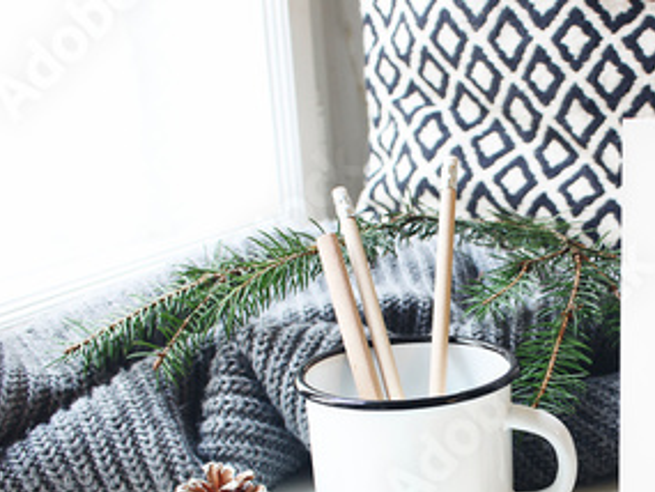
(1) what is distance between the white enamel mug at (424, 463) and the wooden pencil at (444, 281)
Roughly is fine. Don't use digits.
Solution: Four inches.
